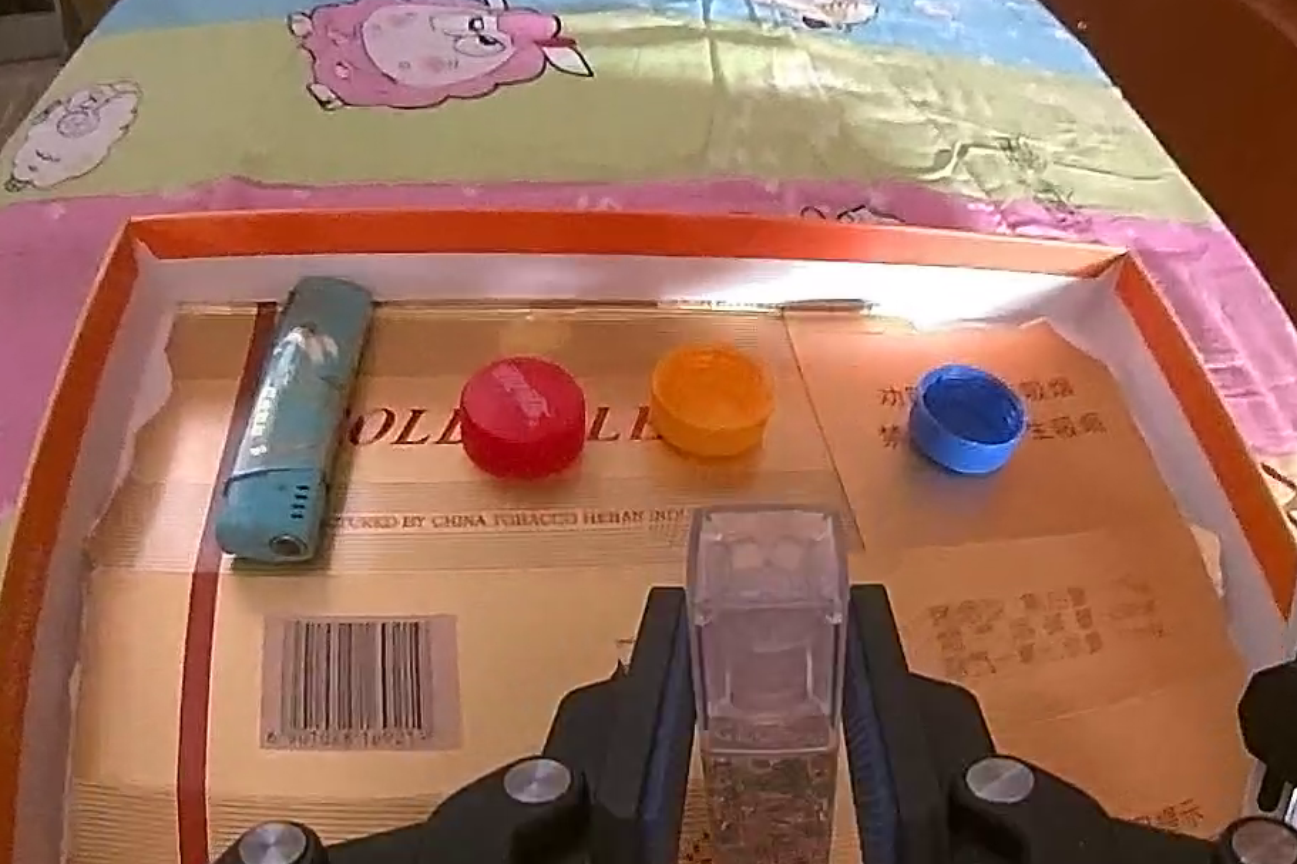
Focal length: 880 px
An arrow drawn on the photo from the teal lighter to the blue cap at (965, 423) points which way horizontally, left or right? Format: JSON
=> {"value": "right"}
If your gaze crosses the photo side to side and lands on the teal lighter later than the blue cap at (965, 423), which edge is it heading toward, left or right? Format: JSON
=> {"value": "left"}
